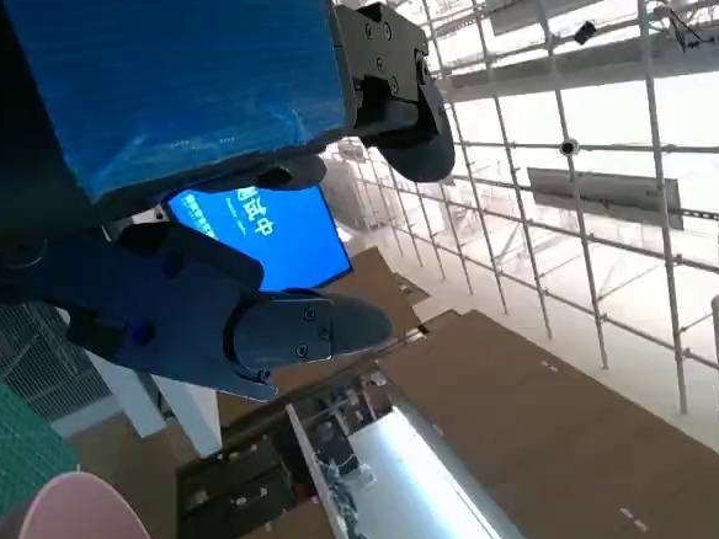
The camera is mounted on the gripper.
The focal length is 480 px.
Estimate the true distance between point (645, 326) and point (708, 281). Round it.
approximately 0.6 m
depth of point (145, 411)
Round it.
approximately 1.0 m
distance from point (678, 60) to point (655, 267)? Round it.
approximately 1.4 m
How far is point (145, 411) from point (46, 384)? Round it.
approximately 0.4 m
Point (678, 60) — depth? Round it.
approximately 2.3 m
When you look at this picture and think about how far things are from the camera, which would you say is nearer, point (46, 384) or point (30, 415)?
point (30, 415)
Tell me how far into the scene point (655, 267) sits, measured from the camera. Round it.
approximately 3.1 m
